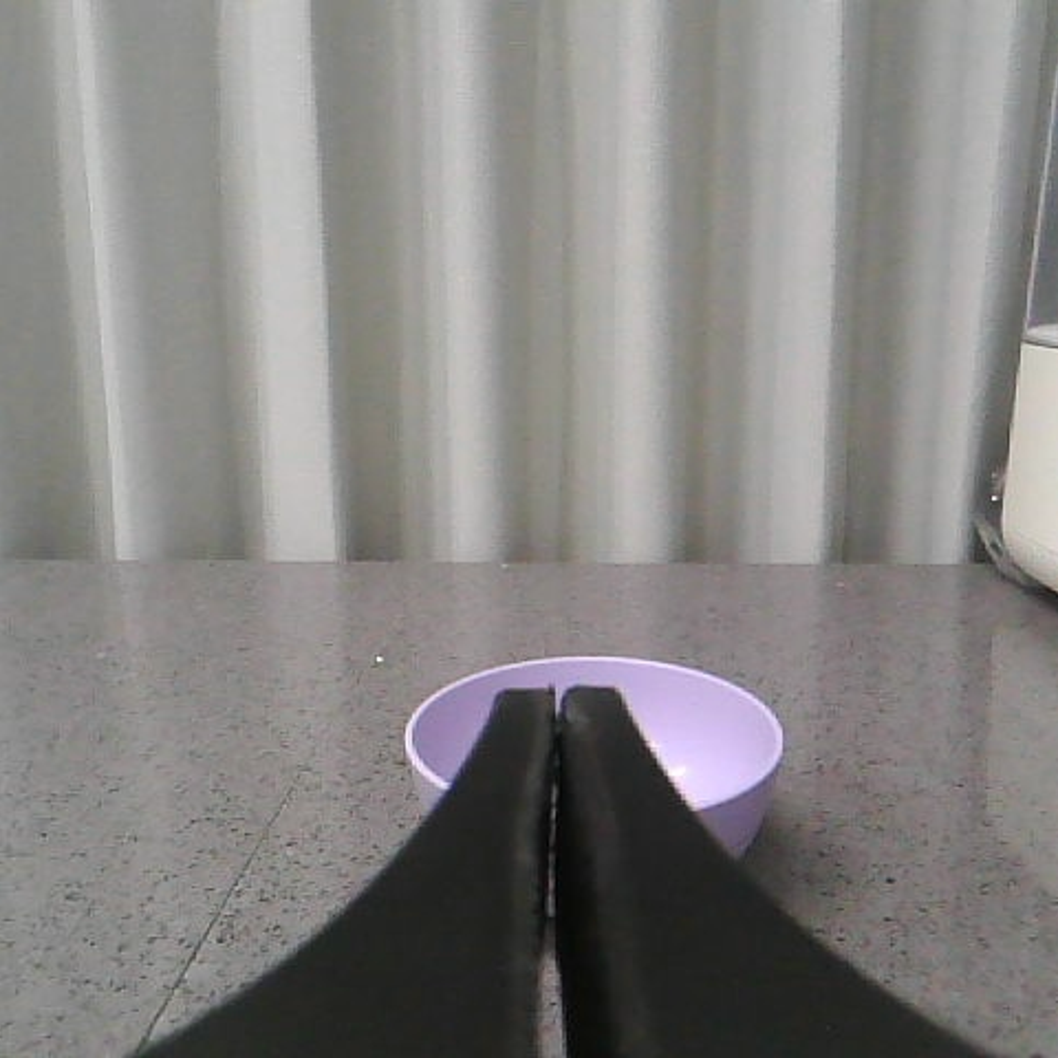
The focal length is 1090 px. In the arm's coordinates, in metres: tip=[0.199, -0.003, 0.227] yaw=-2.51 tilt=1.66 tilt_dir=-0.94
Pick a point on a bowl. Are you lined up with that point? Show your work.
Bowl: pixel (706, 748)
Where the gripper would land if it went straight down: below the picture
Error right in the picture ≈ 0.059 m
Error up in the picture ≈ 0.274 m
Picture right, in the arm's axes = (cos(yaw), sin(yaw)) = (cos(-2.51), sin(-2.51)) = (-0.807, -0.590)
Picture up, in the arm's axes = (-sin(yaw), cos(yaw)) = (0.590, -0.807)
Move = error right * picture right + error up * picture up = 0.059 * (-0.807, -0.590) + 0.274 * (0.590, -0.807) = (0.114, -0.256) m
New position = tip + move = (0.199, -0.003) + (0.114, -0.256) = (0.313, -0.259) m
Length of the move = sqrt(0.114^2 + (-0.256)^2) = 0.280 m
Lined up (within 0.02 m)? 0.280 >= 0.02, so no
